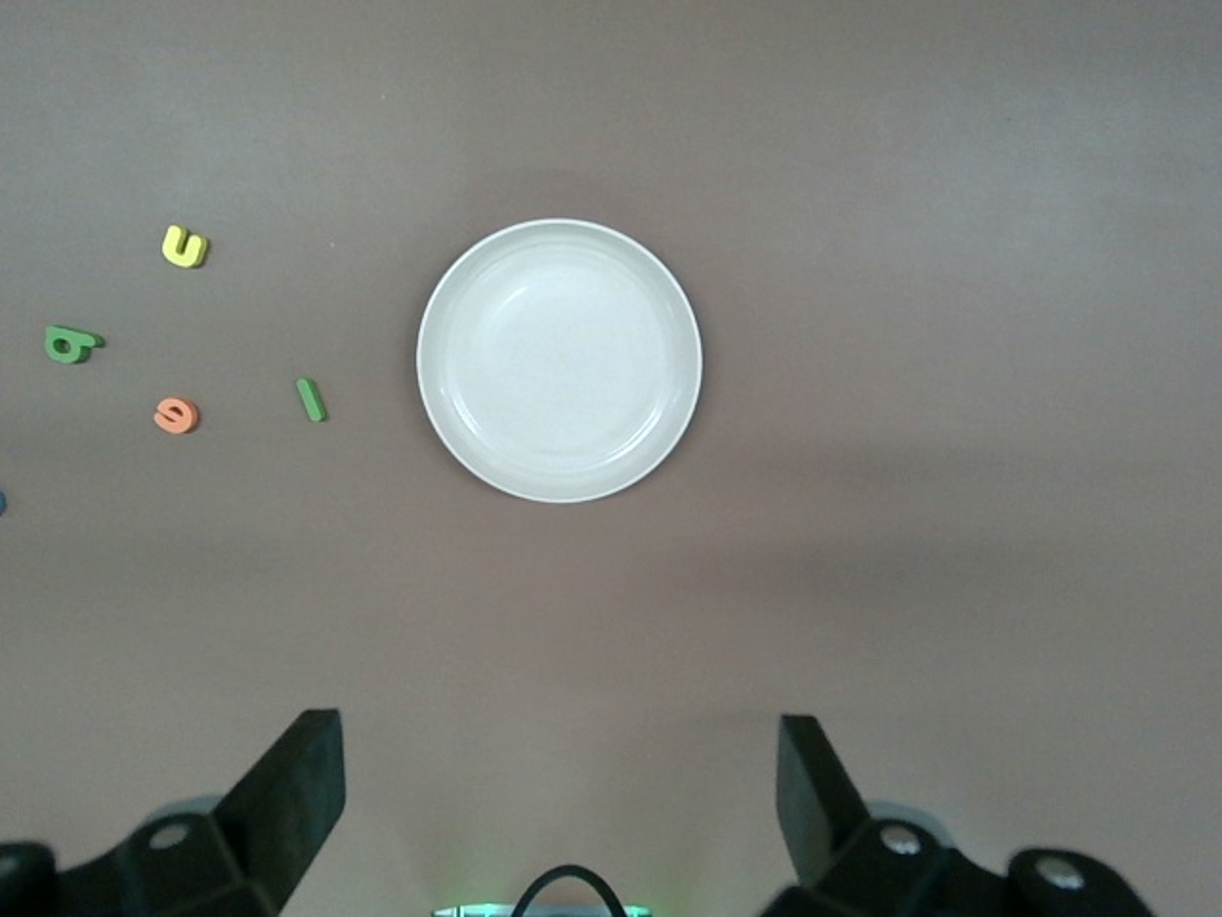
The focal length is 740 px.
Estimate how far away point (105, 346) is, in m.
0.521
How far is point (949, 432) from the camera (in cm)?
56.9
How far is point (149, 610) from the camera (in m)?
0.571
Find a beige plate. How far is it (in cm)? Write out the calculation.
Location: (558, 358)
Edges: (417, 345), (701, 377)
Span in the image = √((701 − 417)² + (377 − 345)²) = 286 px
Actual span ≈ 20.0 cm
Depth = focal length × actual span ÷ span in the image = 740 × 20.0 ÷ 286 = 51.7 cm
